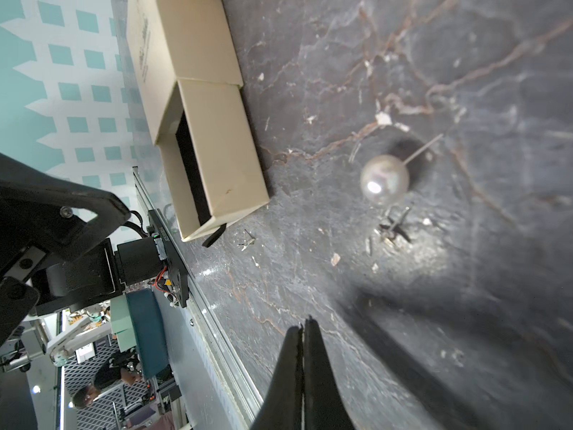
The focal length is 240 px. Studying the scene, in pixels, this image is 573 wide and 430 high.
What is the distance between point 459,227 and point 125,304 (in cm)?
79.0

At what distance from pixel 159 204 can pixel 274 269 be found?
34.2 cm

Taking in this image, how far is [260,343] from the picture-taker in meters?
0.18

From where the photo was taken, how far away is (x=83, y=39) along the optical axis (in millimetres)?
488

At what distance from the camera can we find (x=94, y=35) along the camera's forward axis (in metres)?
0.49

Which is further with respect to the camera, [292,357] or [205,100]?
[205,100]

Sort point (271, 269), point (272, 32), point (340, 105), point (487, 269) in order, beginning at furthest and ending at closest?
point (271, 269)
point (272, 32)
point (340, 105)
point (487, 269)

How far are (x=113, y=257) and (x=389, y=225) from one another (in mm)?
402

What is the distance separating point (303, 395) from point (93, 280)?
1.215ft

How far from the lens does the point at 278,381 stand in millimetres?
68

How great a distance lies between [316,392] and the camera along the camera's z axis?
6.4cm

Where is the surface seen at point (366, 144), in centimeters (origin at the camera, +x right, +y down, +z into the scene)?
(2.7, -2.2, 7.9)

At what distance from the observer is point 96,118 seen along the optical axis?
1.803 feet

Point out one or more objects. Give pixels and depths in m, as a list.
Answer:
- pearl earring [384, 181]: 0.065 m
- drawer box [218, 148]: 0.118 m
- mat [520, 111]: 0.047 m

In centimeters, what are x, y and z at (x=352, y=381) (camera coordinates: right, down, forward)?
(3.0, 6.9, 10.8)

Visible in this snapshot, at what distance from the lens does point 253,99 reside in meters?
0.13

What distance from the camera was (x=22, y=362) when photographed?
28.61 inches

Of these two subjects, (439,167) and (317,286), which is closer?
(439,167)
